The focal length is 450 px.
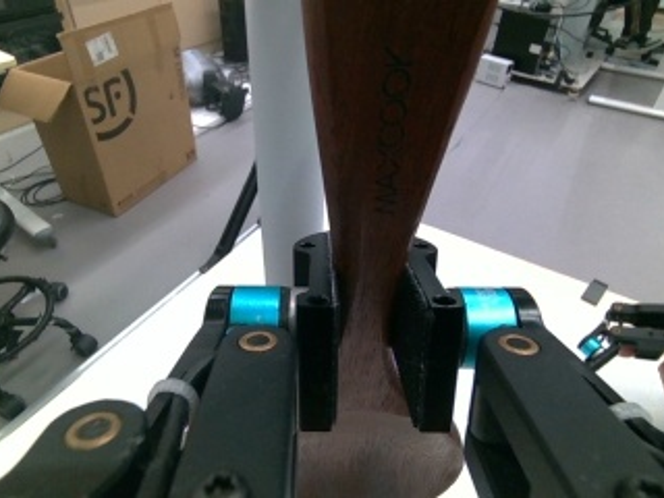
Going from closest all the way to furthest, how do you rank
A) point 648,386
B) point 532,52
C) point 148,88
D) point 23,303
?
point 648,386 < point 23,303 < point 148,88 < point 532,52

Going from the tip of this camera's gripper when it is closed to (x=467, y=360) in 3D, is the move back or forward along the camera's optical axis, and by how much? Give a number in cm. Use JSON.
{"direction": "back", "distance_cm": 3.1}

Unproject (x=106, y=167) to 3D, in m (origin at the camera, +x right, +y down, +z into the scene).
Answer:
(-0.808, -0.294, 1.587)

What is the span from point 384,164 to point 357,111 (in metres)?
0.01

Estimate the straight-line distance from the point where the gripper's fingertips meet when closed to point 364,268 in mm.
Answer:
25

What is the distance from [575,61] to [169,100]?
265.9 centimetres

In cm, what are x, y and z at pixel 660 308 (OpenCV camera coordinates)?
(27.3, 4.9, 37.9)

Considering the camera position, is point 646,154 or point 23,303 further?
point 646,154

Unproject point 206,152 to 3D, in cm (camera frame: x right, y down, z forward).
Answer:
(-60.0, -46.0, 213.1)

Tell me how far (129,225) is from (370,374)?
1760mm

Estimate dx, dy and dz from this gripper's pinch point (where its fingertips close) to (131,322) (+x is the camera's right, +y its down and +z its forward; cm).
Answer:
(-60.4, 21.3, 121.0)

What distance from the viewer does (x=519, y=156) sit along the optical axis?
219.4cm

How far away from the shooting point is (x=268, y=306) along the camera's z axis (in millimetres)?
84

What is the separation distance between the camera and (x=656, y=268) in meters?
1.60

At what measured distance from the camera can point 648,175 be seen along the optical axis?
211.5cm

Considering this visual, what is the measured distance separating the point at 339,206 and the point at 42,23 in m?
2.73

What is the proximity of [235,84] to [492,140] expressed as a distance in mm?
1394

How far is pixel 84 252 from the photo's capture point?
1.55 meters

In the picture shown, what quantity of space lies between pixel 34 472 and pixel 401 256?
0.07 meters

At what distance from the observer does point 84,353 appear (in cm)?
121.7

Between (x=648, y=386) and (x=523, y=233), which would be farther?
(x=523, y=233)

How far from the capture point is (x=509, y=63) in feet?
9.36

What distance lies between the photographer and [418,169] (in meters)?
0.07

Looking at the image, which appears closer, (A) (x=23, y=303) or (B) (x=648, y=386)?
(B) (x=648, y=386)

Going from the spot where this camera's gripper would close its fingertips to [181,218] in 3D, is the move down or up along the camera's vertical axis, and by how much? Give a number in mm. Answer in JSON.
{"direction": "up", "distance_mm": 124}

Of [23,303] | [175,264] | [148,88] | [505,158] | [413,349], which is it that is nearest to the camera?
[413,349]

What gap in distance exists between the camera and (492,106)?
266.1cm
